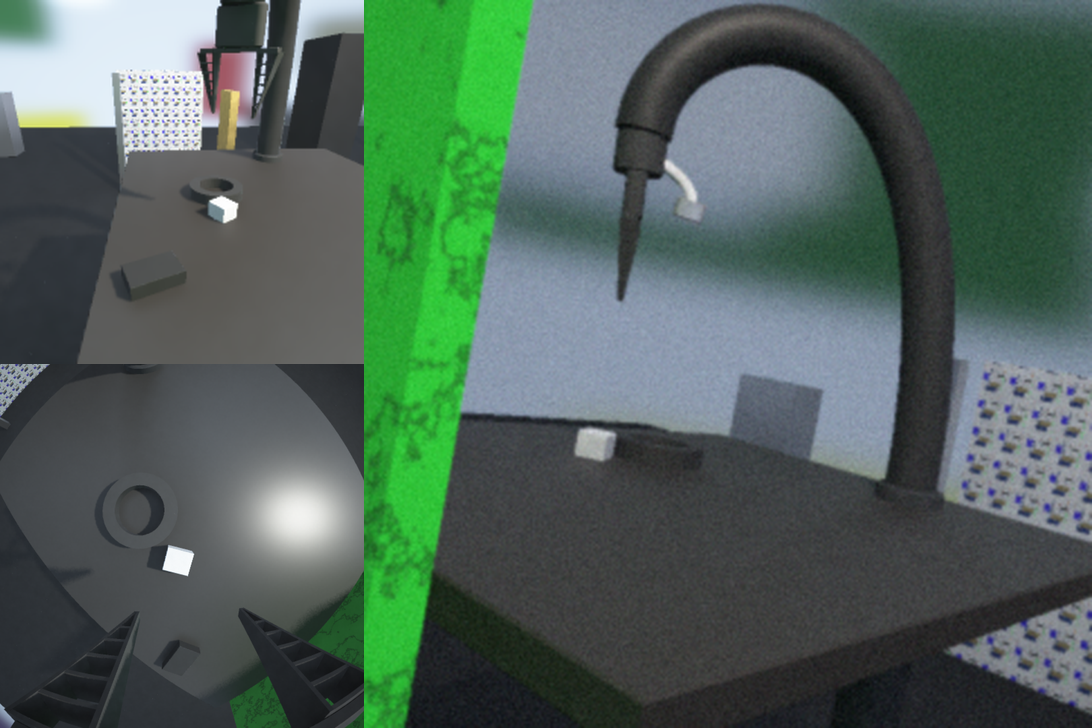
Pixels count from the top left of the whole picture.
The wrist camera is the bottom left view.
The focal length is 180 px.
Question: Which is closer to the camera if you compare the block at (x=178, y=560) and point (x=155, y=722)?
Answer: the block at (x=178, y=560)

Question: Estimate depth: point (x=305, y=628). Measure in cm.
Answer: approx. 33.6 cm

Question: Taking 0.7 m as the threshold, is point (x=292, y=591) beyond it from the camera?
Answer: no

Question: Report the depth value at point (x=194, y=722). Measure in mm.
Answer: approx. 1230 mm

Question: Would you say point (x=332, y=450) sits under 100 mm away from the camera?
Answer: no

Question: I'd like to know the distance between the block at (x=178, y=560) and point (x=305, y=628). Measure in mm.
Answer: approx. 351 mm

